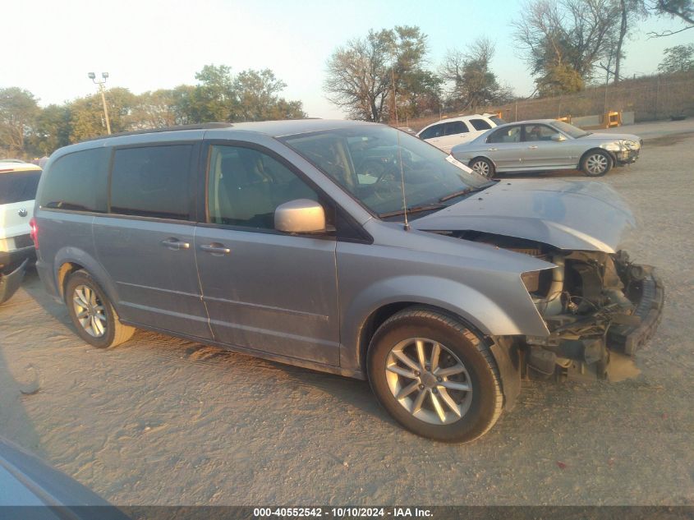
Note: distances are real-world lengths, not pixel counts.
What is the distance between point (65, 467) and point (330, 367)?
67.7 inches

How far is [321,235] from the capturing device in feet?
10.1

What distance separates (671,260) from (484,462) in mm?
4026

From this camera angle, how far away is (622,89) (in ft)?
104

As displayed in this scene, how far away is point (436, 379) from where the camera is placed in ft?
9.46

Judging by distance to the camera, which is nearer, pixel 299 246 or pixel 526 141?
pixel 299 246

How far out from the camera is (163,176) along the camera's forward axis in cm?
391

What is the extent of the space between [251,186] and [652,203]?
7.59 metres

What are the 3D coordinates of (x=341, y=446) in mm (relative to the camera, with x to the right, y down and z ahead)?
(-34, 1115, 2988)

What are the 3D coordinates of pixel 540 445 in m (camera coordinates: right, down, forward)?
(1.09, 1.05, 2.82)

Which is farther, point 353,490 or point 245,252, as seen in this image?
point 245,252

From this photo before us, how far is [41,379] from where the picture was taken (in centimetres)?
424

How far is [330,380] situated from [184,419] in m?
1.07

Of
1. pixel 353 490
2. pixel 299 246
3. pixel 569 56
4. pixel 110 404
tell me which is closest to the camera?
pixel 353 490

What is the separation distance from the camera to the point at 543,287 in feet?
9.50

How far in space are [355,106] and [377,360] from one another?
38117mm

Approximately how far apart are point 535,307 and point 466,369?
20.2 inches

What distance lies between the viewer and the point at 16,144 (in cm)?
5069

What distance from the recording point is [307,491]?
2.64m

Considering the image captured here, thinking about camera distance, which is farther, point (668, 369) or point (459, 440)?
point (668, 369)

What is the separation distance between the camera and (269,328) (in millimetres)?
3436

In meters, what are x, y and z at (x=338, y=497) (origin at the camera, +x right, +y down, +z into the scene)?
(-0.04, 1.23, 2.58)

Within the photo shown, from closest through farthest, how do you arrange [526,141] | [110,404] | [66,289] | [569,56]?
[110,404] < [66,289] < [526,141] < [569,56]
